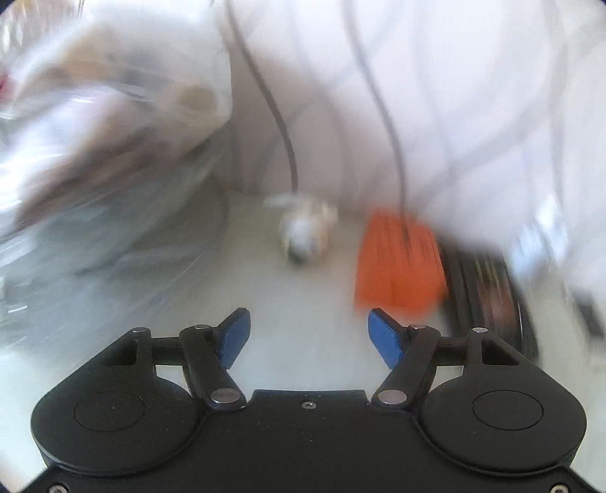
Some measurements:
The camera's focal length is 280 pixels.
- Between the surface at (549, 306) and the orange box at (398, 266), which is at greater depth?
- Given the surface at (549, 306) and the orange box at (398, 266), the farther one from the lens is the surface at (549, 306).
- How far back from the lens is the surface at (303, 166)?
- The z-distance from the camera to the surface at (303, 166) is 32.4 centimeters.
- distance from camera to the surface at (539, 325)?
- In this image, the depth of the surface at (539, 325) is roughly 25.4 centimeters.
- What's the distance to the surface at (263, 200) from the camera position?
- The estimated depth of the surface at (263, 200) from the camera is 32.8 centimeters.
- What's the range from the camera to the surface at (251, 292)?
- The z-distance from the camera to the surface at (251, 292) is 22.2 centimeters.
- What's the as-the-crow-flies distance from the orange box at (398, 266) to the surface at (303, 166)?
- The Euclidean distance from the orange box at (398, 266) to the surface at (303, 166) measures 17.2 centimeters.
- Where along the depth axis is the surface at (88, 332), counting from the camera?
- From where the picture was taken, the surface at (88, 332) is about 15.3 centimeters away.
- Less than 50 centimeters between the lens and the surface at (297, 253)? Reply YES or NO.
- YES
